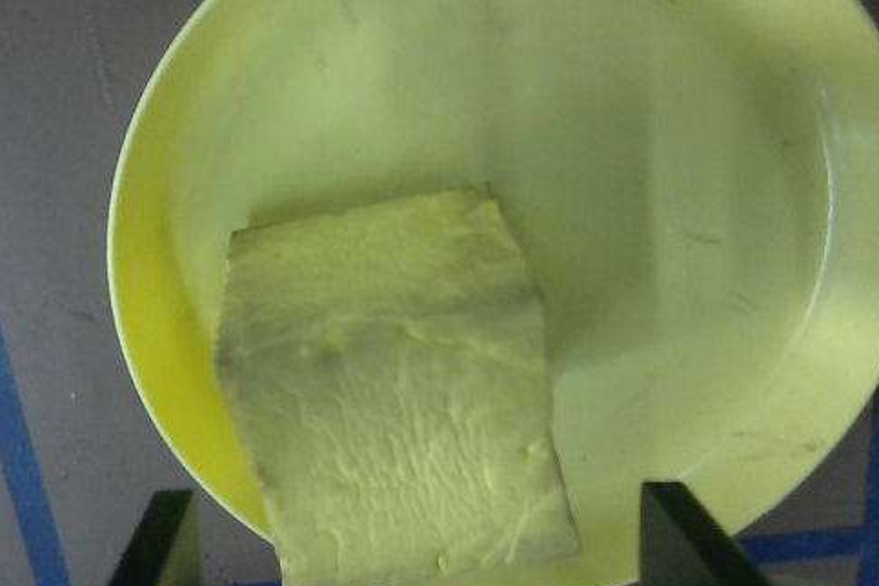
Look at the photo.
Prompt: Is the yellow block at (394, 394) too wide to be grasped by fingers that can open only to 7.6 centimetres?
Response: No.

Prompt: Toward the yellow block at (394, 394): must the yellow plate at (712, 164) shift left or right in the frame?
Response: left

Prompt: For the yellow block at (394, 394) to reach the yellow plate at (712, 164), which vertical direction in the image does it need to move?
Response: up

